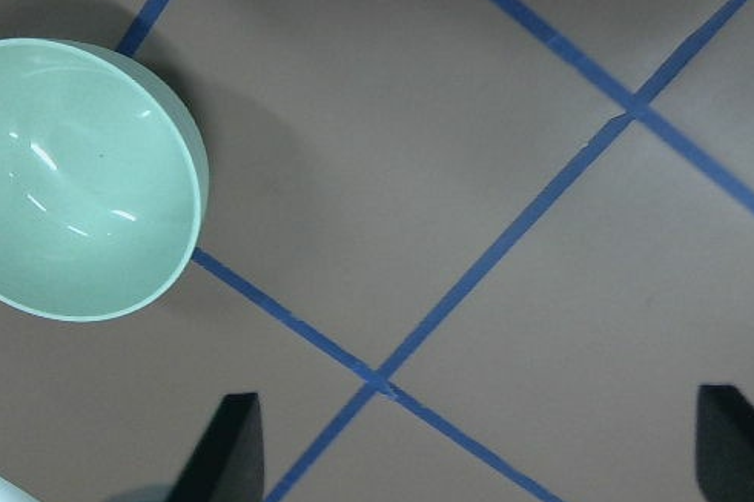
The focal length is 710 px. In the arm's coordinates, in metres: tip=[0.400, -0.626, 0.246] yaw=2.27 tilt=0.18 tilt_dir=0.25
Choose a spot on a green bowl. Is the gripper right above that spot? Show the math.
Green bowl: at (63, 178)
Going straight down, the gripper lands at: (477, 135)
Error right in the image: about -0.235 m
Error up in the image: about -0.022 m
Image right, in the arm's axes = (cos(yaw), sin(yaw)) = (cos(2.27), sin(2.27)) = (-0.644, 0.765)
Image up, in the arm's axes = (-sin(yaw), cos(yaw)) = (-0.765, -0.644)
Move = error right * image right + error up * image up = -0.235 * (-0.644, 0.765) + (-0.022) * (-0.765, -0.644) = (0.168, -0.166) m
Goal = tip + move = (0.400, -0.626) + (0.168, -0.166) = (0.568, -0.792) m
Distance to move = sqrt(0.168^2 + (-0.166)^2) = 0.236 m
Lined up (within 0.02 m)? 0.236 >= 0.02, so no
